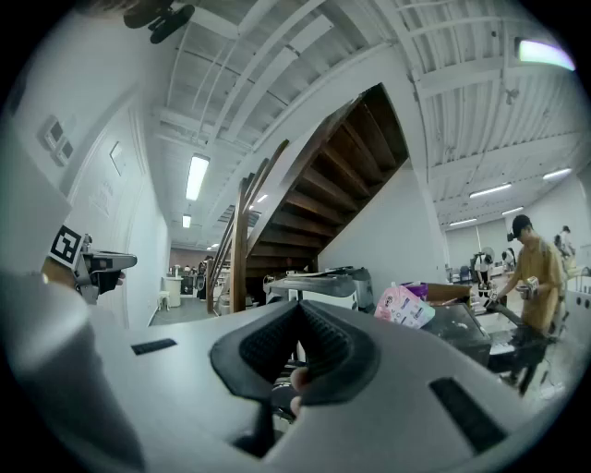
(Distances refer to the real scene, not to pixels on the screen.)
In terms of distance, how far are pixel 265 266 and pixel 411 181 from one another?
93.33 inches

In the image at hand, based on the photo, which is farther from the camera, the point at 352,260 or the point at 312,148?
the point at 352,260

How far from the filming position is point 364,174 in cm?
157.2

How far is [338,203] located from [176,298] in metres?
4.587

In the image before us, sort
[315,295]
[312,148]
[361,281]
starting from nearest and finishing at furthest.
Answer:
1. [315,295]
2. [312,148]
3. [361,281]

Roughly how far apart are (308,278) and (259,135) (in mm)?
1605

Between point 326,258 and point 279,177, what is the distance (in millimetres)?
1496

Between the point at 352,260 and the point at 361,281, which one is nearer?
the point at 361,281

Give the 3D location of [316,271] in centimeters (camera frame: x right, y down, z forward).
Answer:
(29.5, 68.0, 238.7)

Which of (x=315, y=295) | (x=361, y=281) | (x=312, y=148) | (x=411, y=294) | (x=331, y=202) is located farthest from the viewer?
(x=331, y=202)

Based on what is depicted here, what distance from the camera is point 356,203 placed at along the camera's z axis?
1.945m

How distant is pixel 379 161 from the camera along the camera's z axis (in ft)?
4.947

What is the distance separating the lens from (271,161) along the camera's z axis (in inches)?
53.63

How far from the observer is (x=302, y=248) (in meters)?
2.287

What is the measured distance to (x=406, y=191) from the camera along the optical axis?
1.546 meters

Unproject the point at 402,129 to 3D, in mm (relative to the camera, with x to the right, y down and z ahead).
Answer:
(1010, -1013, 994)

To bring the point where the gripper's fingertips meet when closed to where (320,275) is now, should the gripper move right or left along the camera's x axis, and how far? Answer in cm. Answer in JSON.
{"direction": "right", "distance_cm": 16.8}

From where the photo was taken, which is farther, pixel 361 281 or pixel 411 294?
pixel 361 281

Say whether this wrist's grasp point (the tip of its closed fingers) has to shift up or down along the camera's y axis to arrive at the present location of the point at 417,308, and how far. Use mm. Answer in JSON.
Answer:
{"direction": "down", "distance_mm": 293}

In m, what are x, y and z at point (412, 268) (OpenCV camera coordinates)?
(1.389, 0.442, 1.412)

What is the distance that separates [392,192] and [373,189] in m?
0.272

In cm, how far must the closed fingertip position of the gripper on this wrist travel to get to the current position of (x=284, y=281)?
96.7

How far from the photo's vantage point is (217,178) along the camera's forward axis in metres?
2.098

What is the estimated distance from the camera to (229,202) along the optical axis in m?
2.611

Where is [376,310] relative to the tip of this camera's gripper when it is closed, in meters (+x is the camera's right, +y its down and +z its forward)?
(0.411, 0.360, 0.516)

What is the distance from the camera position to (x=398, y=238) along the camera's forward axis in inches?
61.81

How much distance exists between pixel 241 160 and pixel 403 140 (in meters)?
2.152
